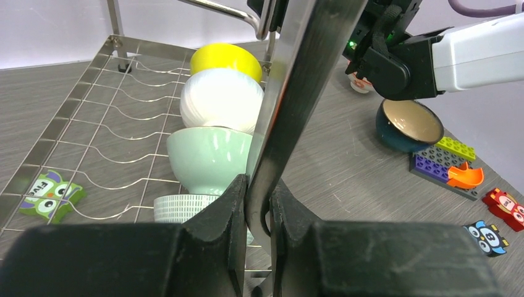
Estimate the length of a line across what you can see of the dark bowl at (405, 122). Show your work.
Actual size ≈ 12.7 cm
Edge pixels: (375, 124), (444, 128)
Apparent size = √((444 − 375)² + (128 − 124)²) = 69 px
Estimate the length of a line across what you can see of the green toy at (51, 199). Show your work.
Actual size ≈ 5.4 cm
Edge pixels: (31, 187), (71, 211)
Apparent size = √((71 − 31)² + (211 − 187)²) = 47 px
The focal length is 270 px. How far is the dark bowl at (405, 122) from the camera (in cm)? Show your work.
Depth = focal length × actual size / apparent size = 270 × 12.7 / 69 = 49.7 cm
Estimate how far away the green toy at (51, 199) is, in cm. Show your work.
Depth = focal length × actual size / apparent size = 270 × 5.4 / 47 = 31.0 cm
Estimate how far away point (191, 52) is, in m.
0.554
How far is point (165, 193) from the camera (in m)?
0.369
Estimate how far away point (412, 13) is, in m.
0.286
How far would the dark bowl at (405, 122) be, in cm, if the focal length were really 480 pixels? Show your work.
Depth = focal length × actual size / apparent size = 480 × 12.7 / 69 = 88.3 cm
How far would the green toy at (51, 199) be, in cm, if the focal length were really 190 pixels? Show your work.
Depth = focal length × actual size / apparent size = 190 × 5.4 / 47 = 21.8 cm
